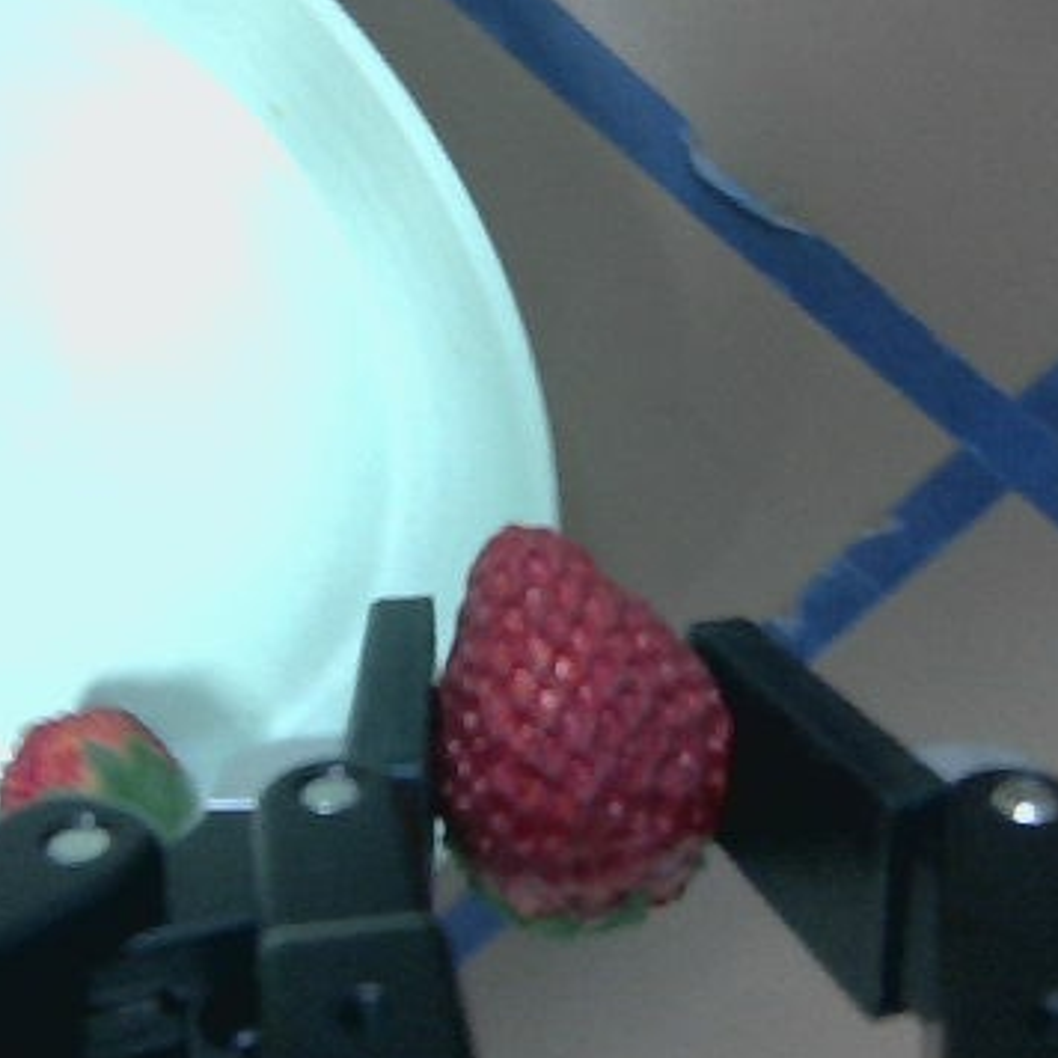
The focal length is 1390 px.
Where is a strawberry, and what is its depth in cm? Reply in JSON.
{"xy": [586, 732], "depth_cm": 12.7}
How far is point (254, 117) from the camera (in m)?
0.20
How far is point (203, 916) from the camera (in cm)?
10.5
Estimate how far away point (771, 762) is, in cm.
12.7
